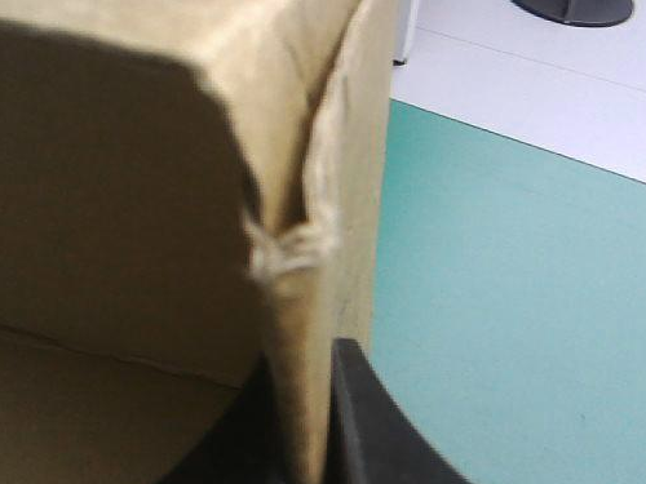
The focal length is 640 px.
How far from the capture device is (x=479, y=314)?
39.2cm

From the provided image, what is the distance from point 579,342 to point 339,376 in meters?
0.32

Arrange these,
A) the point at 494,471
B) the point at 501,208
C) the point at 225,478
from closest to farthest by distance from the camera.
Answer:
the point at 225,478
the point at 494,471
the point at 501,208

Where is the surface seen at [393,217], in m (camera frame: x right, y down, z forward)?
(0.049, -0.017, 0.442)

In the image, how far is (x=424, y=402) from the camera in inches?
13.70

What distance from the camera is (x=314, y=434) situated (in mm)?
88

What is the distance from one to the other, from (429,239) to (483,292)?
0.170 feet

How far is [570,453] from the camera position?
0.34 m

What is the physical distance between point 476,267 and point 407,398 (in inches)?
4.30

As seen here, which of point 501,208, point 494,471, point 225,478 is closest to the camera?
point 225,478

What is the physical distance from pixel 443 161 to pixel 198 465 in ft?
1.42

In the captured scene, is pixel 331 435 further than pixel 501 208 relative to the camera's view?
No

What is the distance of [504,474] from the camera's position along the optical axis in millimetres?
325

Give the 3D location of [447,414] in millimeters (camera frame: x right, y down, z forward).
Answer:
(66, 91, 344)

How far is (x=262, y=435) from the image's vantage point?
0.09 m

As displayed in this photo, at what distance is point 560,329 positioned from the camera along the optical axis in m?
0.39

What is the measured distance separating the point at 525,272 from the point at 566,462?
12.5cm

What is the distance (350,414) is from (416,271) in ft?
1.06

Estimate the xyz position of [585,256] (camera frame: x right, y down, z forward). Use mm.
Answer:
(174, 9, 432)

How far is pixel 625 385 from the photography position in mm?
366

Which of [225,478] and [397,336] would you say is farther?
[397,336]

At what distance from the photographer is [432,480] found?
0.08 meters
